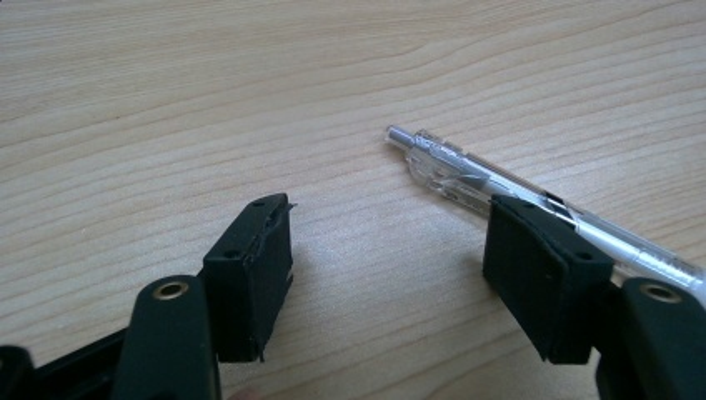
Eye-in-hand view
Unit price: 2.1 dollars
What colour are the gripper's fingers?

Black

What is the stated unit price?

The unit price is 2.1 dollars.

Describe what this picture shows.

A clear pen lies on a light wood-grain surface, partly behind one of the two open jaws of a gripper.

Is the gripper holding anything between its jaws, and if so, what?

No, there is nothing between its open jaws.

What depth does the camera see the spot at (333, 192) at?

12.1 centimetres

